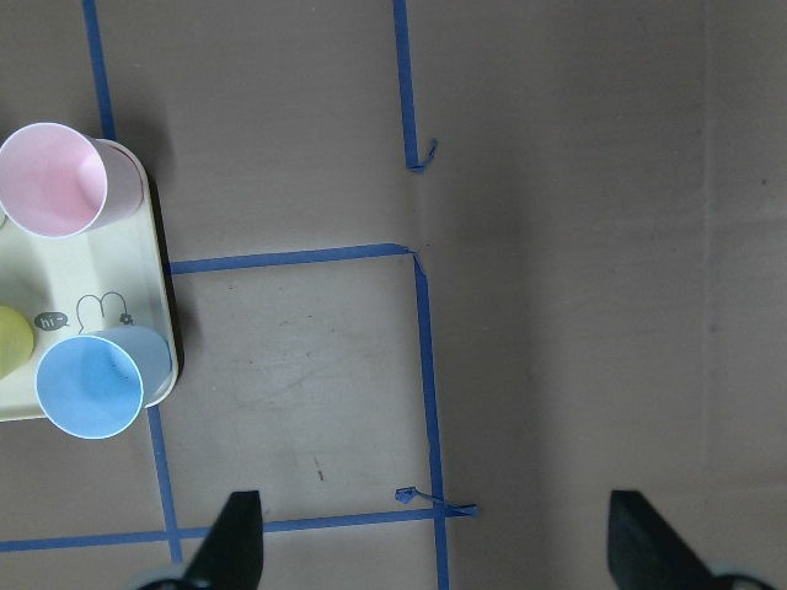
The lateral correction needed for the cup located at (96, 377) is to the left.
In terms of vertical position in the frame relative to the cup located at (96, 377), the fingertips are further down.
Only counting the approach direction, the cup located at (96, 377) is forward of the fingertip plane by 29.6 centimetres.
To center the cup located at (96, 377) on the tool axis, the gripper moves 25.8 centimetres to the left and 4.2 centimetres down.
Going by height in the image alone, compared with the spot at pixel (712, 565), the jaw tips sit higher.
